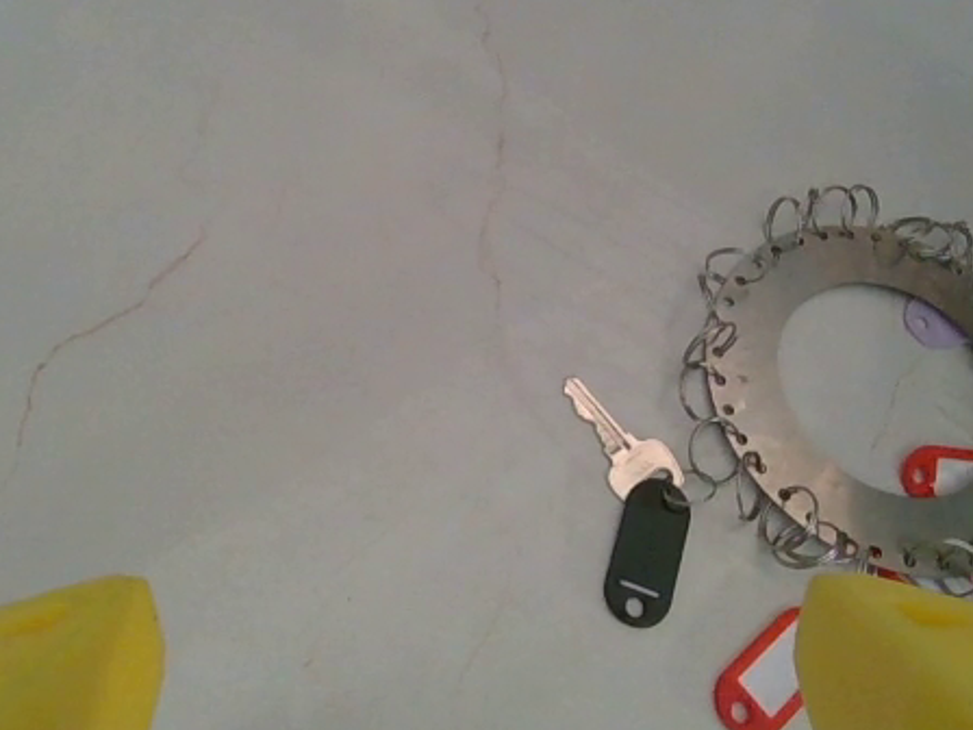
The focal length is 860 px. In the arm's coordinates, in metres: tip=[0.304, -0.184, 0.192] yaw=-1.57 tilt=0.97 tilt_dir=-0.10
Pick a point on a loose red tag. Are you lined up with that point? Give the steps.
Loose red tag: at (759, 676)
Spot straight below the gripper: (389, 717)
Error right in the picture ≈ 0.115 m
Error up in the picture ≈ 0.012 m
Picture right, in the arm's axes = (cos(yaw), sin(yaw)) = (cos(-1.57), sin(-1.57)) = (0.001, -1.000)
Picture up, in the arm's axes = (-sin(yaw), cos(yaw)) = (1.000, 0.001)
Move = error right × picture right + error up × picture up = 0.115 × (0.001, -1.000) + 0.012 × (1.000, 0.001) = (0.012, -0.115) m
Target = tip + move = (0.304, -0.184) + (0.012, -0.115) = (0.316, -0.299) m
Length of the move = √(0.012² + (-0.115)²) = 0.116 m
Lined up (within 0.02 m)? 0.116 ≥ 0.02, so no
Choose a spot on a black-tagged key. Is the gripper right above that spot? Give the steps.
Black-tagged key: at (646, 552)
Spot straight below the gripper: (389, 717)
Error right in the picture ≈ 0.081 m
Error up in the picture ≈ 0.048 m
Picture right, in the arm's axes = (cos(yaw), sin(yaw)) = (cos(-1.57), sin(-1.57)) = (0.001, -1.000)
Picture up, in the arm's axes = (-sin(yaw), cos(yaw)) = (1.000, 0.001)
Move = error right × picture right + error up × picture up = 0.081 × (0.001, -1.000) + 0.048 × (1.000, 0.001) = (0.048, -0.081) m
Target = tip + move = (0.304, -0.184) + (0.048, -0.081) = (0.352, -0.265) m
Length of the move = √(0.048² + (-0.081)²) = 0.094 m
Lined up (within 0.02 m)? 0.094 ≥ 0.02, so no
